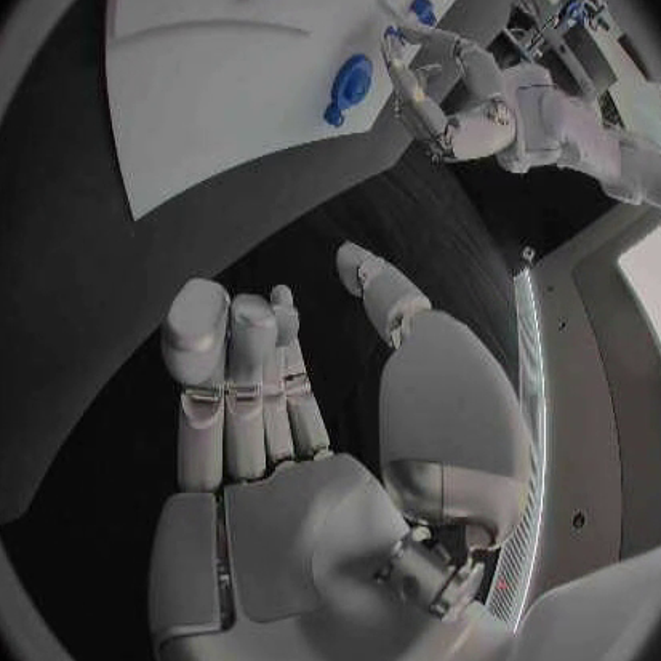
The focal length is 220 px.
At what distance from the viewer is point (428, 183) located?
176.8 cm

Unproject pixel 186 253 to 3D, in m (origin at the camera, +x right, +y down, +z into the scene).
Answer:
(-0.179, -0.076, 0.227)

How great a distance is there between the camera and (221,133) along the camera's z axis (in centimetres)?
13.8

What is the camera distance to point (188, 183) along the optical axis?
5.81 inches

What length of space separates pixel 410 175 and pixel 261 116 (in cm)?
197.4

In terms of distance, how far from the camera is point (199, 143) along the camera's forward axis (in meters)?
0.128

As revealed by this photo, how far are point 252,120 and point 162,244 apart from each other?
136mm

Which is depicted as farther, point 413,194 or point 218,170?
point 413,194

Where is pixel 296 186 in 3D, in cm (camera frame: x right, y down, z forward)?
(-5.7, -19.6, 33.3)

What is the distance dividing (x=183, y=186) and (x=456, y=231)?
208.6 centimetres

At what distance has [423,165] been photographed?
72.10 inches

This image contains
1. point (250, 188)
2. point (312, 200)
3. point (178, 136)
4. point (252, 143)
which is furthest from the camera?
point (312, 200)

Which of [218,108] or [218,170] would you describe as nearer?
[218,108]

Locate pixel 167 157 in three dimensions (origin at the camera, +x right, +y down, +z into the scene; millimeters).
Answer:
(-121, -102, 113)

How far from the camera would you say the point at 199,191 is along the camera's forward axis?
181mm

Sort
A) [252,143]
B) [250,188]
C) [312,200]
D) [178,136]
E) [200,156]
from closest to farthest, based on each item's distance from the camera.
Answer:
[178,136] < [200,156] < [252,143] < [250,188] < [312,200]

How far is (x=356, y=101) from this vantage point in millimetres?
208

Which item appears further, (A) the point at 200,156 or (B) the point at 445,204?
(B) the point at 445,204

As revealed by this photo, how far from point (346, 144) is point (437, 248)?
1380 millimetres

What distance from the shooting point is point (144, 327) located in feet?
0.757

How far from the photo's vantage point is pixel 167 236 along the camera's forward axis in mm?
181

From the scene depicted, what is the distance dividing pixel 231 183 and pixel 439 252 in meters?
1.596

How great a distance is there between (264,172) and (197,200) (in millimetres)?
96
